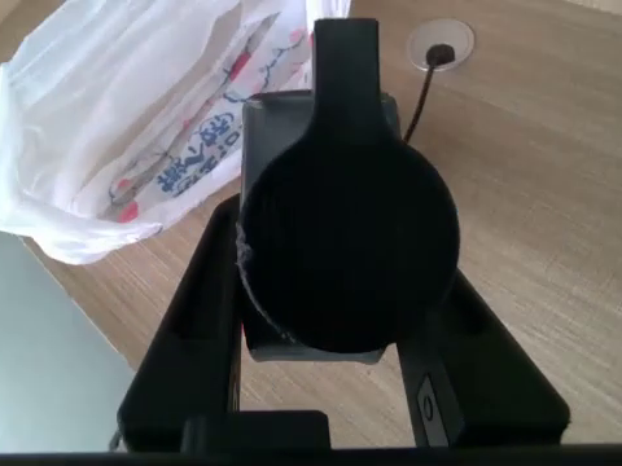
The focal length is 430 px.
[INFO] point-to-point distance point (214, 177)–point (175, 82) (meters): 0.152
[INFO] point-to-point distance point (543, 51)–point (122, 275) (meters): 0.428
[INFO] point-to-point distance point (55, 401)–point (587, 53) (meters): 1.457
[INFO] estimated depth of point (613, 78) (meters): 0.360
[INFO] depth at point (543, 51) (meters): 0.382
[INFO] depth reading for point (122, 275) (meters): 0.386
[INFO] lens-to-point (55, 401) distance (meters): 1.199
